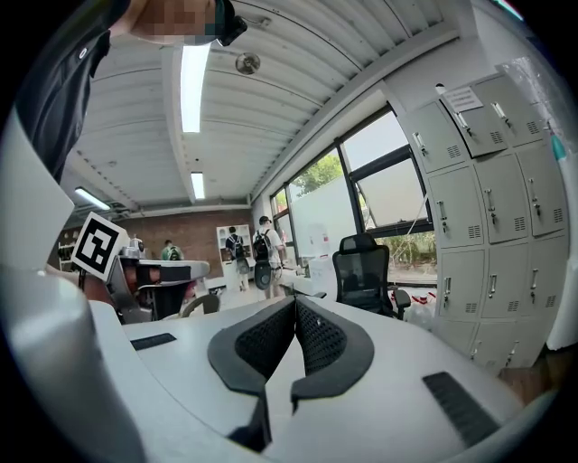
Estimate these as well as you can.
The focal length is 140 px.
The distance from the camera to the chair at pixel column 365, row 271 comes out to 1.1m.
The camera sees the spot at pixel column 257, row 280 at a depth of 2.0m.
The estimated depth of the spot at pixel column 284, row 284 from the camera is 3.1m.
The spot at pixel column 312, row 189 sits 2.5m from the camera.
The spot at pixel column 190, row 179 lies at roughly 2.4m from the camera.
